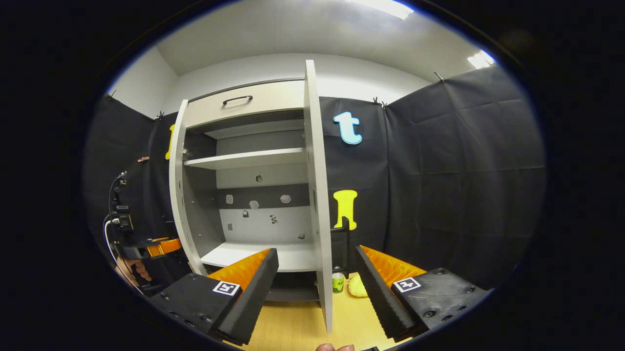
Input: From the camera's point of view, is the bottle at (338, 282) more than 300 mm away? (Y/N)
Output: N
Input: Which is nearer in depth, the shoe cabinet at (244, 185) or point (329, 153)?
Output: the shoe cabinet at (244, 185)
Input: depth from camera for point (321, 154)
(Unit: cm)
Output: ~6 cm
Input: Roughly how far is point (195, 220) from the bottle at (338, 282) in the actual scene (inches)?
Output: ~8 in
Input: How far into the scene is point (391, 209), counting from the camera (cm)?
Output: ~29 cm
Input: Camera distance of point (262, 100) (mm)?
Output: ~129 mm
